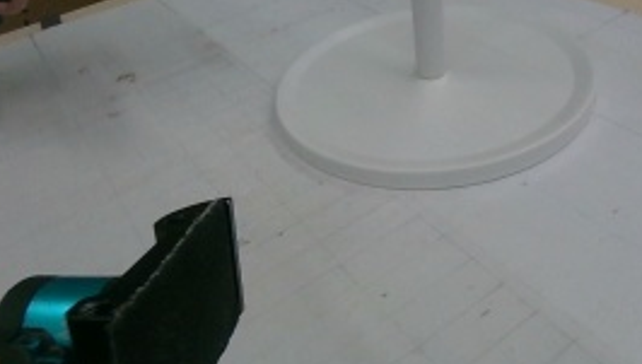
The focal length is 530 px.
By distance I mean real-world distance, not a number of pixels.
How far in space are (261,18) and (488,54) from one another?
0.23m

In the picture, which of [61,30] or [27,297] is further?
[61,30]

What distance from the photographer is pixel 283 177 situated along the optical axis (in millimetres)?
308

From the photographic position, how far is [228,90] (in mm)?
402

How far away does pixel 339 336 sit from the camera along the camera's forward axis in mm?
217

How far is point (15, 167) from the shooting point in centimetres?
37.5

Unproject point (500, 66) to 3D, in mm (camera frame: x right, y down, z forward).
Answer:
(118, -76, 336)

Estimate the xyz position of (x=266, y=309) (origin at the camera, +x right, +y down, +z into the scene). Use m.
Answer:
(-0.023, 0.057, 0.237)

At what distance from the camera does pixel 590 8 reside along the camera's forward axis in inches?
15.68

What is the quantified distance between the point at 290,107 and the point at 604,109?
0.637ft

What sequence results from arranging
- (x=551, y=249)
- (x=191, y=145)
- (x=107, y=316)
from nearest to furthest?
(x=107, y=316), (x=551, y=249), (x=191, y=145)

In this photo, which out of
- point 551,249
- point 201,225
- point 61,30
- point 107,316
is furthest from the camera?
point 61,30

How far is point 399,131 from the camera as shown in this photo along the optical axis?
302 millimetres

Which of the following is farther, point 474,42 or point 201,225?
point 474,42

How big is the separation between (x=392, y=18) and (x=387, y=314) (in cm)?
27.7

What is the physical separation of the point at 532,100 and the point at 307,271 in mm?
167

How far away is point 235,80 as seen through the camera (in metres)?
0.41

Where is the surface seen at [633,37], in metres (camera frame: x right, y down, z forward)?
(0.224, -0.105, 0.352)

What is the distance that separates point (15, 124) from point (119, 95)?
0.07m

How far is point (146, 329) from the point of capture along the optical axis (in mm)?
72

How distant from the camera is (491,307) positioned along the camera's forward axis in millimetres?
211

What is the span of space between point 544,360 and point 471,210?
0.287 feet

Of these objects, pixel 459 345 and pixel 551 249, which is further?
pixel 551 249
